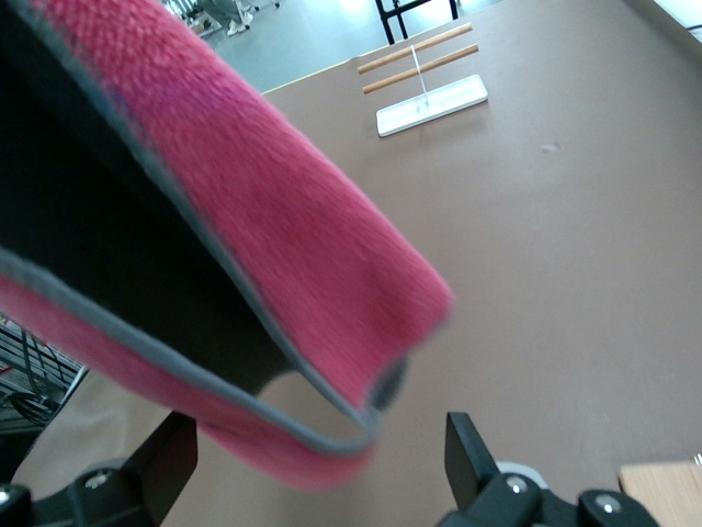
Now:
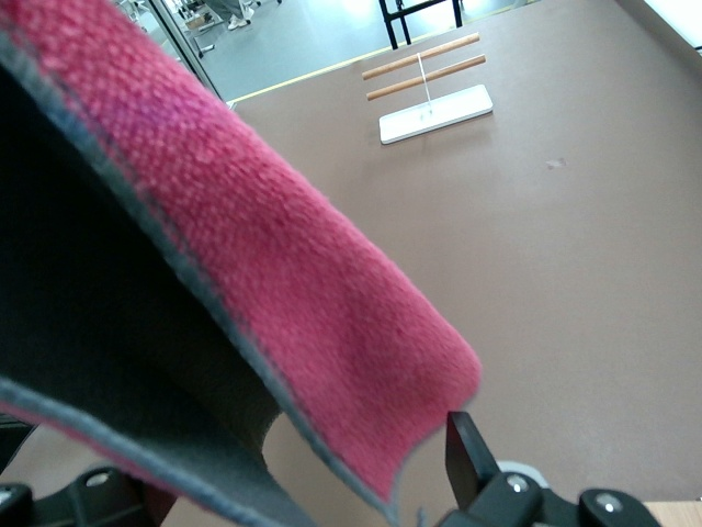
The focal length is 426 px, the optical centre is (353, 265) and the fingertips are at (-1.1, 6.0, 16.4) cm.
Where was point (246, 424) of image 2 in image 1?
[241, 374]
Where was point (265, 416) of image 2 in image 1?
[260, 370]
